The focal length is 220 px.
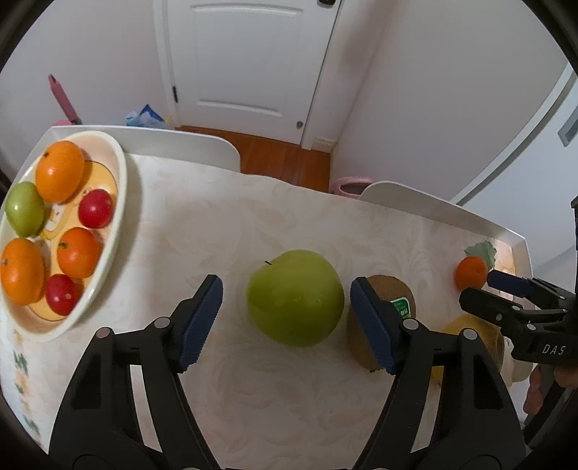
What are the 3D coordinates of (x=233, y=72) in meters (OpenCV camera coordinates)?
(-0.259, -0.707, 0.866)

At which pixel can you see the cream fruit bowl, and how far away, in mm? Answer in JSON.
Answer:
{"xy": [119, 188], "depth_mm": 122}

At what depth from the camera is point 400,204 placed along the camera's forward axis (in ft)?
0.579

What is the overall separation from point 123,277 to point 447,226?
0.962 feet

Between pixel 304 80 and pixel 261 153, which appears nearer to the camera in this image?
pixel 304 80

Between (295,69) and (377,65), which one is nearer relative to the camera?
(377,65)

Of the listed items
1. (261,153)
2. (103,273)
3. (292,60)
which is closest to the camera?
(103,273)

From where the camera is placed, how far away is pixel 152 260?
13.6 centimetres

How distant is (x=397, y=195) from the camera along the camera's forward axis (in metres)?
0.168

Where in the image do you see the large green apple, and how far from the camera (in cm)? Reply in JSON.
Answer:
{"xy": [295, 297], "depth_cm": 9.8}

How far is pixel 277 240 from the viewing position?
0.159m

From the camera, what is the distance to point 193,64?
0.819 meters

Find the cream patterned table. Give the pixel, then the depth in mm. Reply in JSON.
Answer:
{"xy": [217, 224], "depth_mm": 157}

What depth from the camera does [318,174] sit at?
1.170 meters

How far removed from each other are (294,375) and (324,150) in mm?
1244

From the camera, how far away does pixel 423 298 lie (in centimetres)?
15.5

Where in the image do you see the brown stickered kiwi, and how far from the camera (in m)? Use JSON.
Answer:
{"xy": [392, 295], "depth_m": 0.118}

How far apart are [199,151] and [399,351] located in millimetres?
180

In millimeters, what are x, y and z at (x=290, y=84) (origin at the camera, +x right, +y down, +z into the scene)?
(11, -638, 903)

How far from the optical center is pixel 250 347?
4.84 inches

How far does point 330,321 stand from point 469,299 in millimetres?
106
